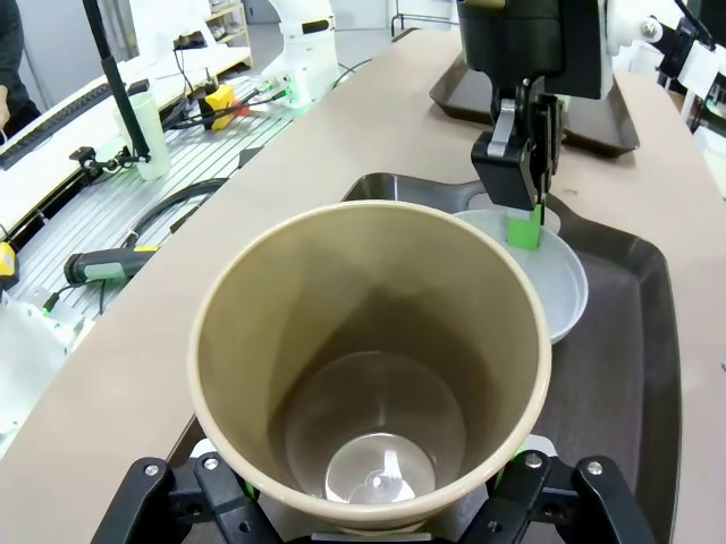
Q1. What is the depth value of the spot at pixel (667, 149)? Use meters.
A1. Around 0.468 m.

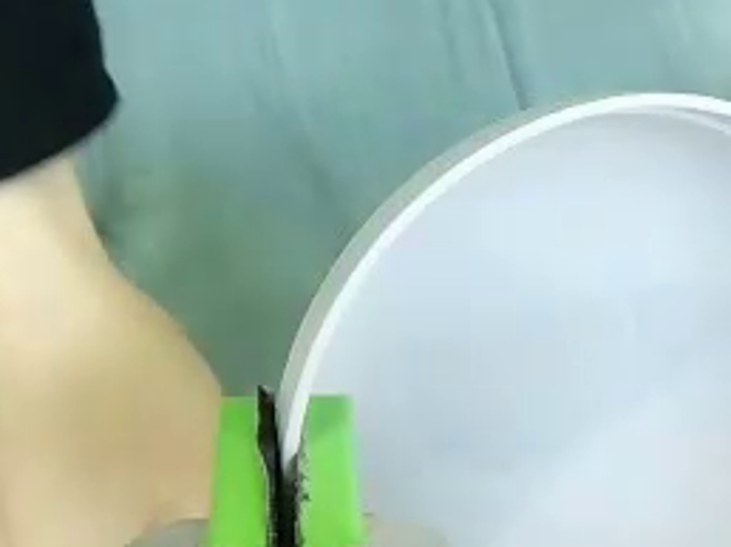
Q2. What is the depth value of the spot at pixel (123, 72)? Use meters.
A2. Around 0.387 m.

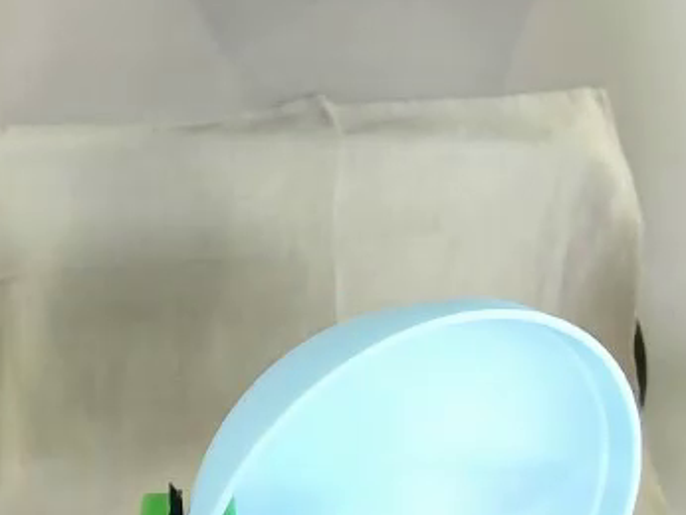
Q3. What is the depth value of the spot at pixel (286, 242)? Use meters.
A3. Around 0.407 m.

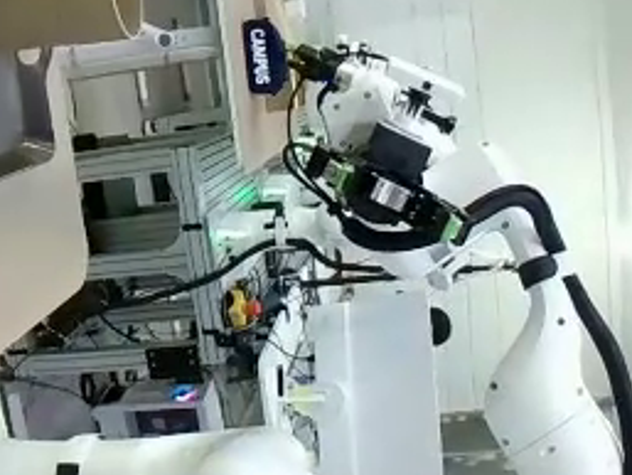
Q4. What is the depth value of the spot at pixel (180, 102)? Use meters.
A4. Around 4.328 m.

